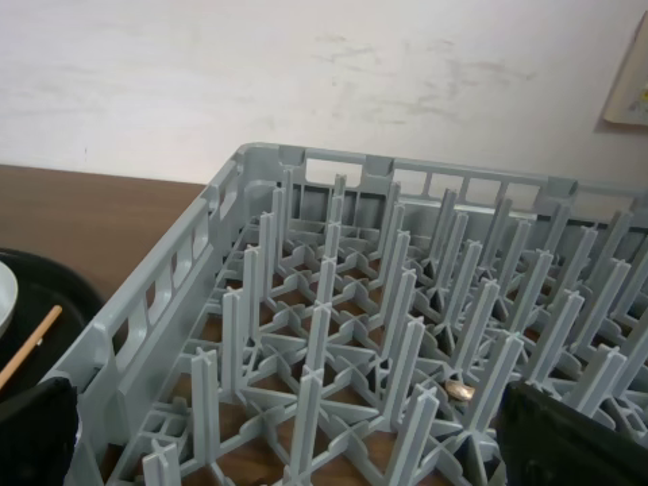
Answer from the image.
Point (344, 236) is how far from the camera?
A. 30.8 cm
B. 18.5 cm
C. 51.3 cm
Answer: C
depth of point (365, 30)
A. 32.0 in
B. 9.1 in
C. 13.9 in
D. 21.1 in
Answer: D
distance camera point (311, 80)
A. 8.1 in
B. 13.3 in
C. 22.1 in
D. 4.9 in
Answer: C
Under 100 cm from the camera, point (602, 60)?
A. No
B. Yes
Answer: B
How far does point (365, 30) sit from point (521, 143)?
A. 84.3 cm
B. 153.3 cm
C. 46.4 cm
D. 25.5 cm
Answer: D
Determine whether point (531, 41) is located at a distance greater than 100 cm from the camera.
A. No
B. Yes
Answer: A
